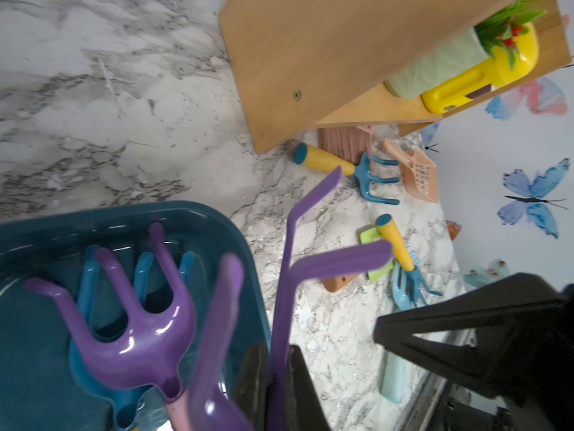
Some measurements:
Input: How much is the distance from the spot at (552, 64) to the spot at (77, 52) (centimeters)? Digits only.
Output: 56.9
Input: What's the spatial distance between the spot at (149, 362) and the spot at (78, 208) (centimeters)? Digits only.
Output: 11.2
Input: Compute the depth of the spot at (78, 208) in camera coordinates. Measure in centimeters. Digits only.
Output: 16.2
Input: How far apart are the spot at (334, 371) and the spot at (27, 315) in real space, point to point (centimeters)? Digits only.
Output: 29.5
Input: The spot at (12, 59) is how far from the camera (centimeters)? Digits only.
Output: 15.1
Input: Tell me the distance from the viewpoint to the spot at (552, 64). Measure in centimeters. Digits only.
Output: 36.8
Input: From the viewpoint of this shot, is the spot at (149, 362) under 6 cm away? True or false?
Output: False.
